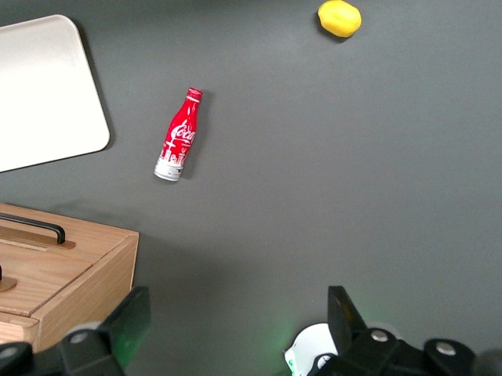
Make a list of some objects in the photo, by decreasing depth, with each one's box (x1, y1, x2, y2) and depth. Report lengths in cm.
1. white tray: [0, 15, 110, 172], 62.8 cm
2. red coca-cola bottle: [154, 88, 202, 181], 58.9 cm
3. yellow lemon: [318, 0, 362, 38], 55.8 cm
4. wooden box: [0, 204, 139, 352], 43.3 cm

